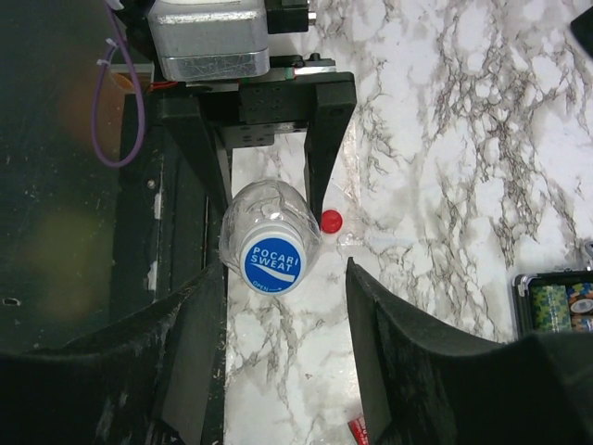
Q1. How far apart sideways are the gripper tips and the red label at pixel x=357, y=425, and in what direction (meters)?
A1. Just about 0.075 meters to the right.

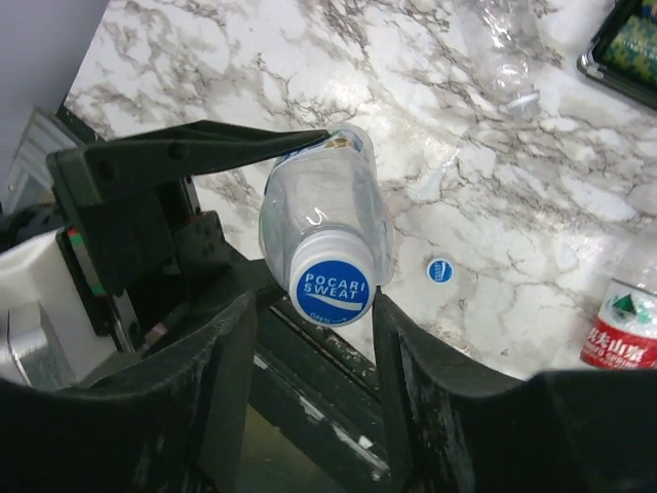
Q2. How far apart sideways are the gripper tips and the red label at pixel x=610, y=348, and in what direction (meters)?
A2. Just about 0.261 meters to the right.

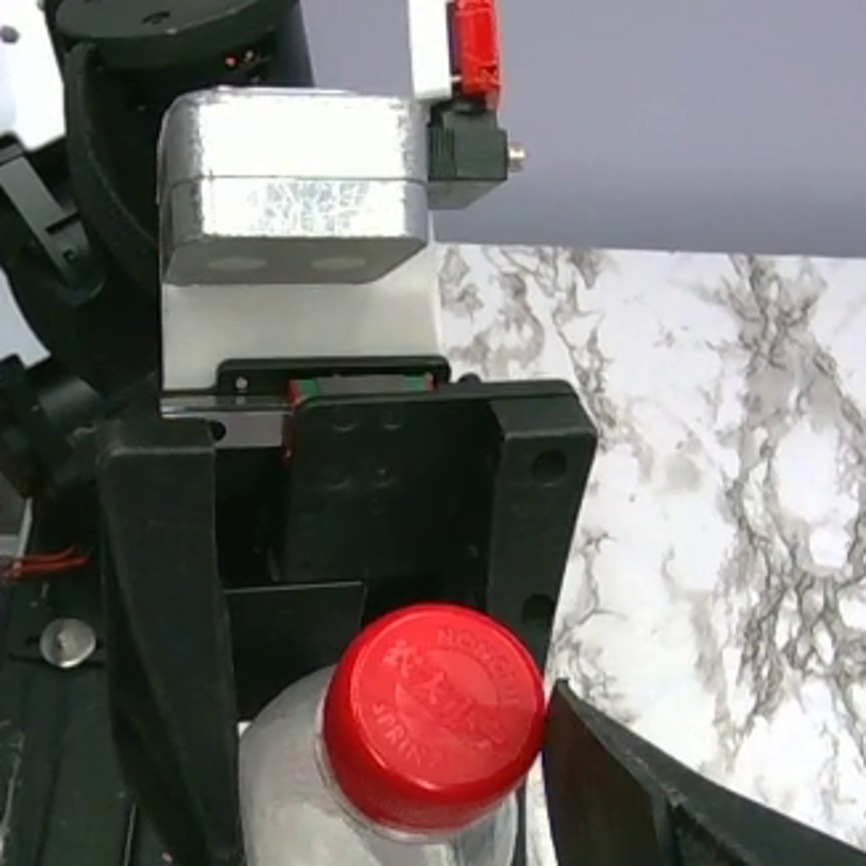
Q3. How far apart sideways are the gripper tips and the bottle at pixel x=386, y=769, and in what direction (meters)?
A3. Just about 0.017 meters to the right.

